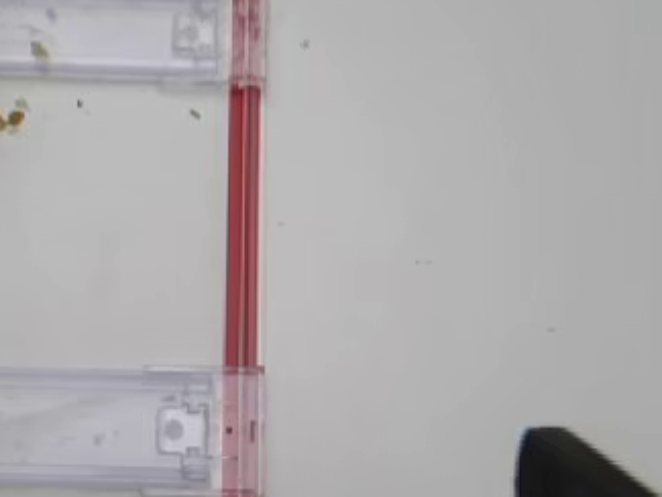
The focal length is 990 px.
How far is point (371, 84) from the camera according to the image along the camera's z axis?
34.2cm

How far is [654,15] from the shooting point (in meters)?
0.36

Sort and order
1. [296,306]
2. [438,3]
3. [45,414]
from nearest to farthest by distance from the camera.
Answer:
[45,414]
[296,306]
[438,3]

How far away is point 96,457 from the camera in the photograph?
11.58 inches

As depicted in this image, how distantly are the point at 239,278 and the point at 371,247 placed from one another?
4.4 cm

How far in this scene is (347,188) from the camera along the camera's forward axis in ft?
1.08

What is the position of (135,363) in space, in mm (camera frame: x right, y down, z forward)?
(-60, 36, 304)

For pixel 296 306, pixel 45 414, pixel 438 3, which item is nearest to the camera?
pixel 45 414

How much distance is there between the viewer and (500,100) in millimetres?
346

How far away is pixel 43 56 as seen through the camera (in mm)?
329

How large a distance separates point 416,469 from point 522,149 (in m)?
0.11

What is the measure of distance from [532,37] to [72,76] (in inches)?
6.25

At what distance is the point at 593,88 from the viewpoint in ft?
1.15

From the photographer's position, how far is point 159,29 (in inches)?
13.26

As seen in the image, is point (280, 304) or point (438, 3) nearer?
point (280, 304)

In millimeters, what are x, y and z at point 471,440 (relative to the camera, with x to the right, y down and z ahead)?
(42, 58, 312)

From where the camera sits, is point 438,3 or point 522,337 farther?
point 438,3

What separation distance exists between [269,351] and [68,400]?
0.210ft

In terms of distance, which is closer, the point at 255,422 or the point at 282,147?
the point at 255,422

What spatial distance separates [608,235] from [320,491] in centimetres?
12.5

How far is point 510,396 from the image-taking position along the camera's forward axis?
0.32 meters

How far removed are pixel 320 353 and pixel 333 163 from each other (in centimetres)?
6.4

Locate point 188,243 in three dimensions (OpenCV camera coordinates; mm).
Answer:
(-46, -2, 317)
